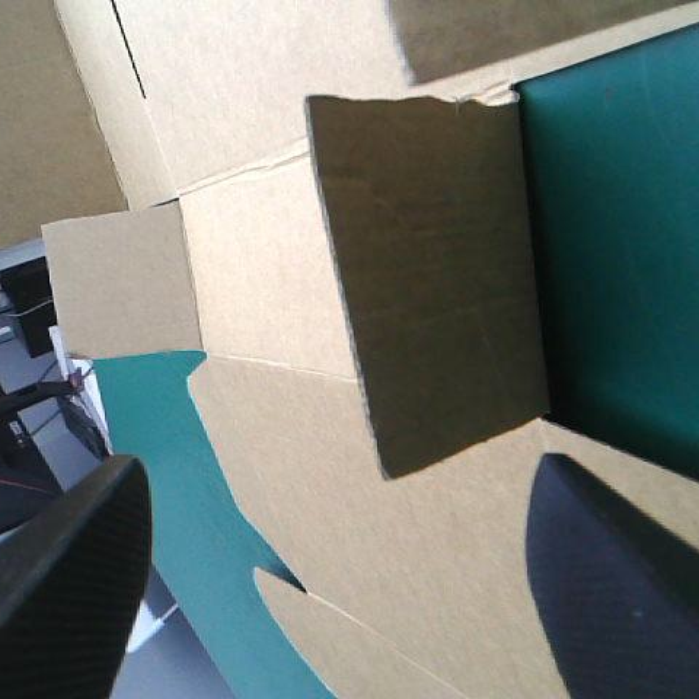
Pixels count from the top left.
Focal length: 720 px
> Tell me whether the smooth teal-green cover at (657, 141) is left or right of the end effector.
Right.
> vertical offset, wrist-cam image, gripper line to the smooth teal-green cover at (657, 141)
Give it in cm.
Up by 5.0 cm.
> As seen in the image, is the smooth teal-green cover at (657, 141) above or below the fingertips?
Above.
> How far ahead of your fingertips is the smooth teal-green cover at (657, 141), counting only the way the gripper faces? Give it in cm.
7.9 cm.
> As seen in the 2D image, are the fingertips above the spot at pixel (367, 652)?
Yes.
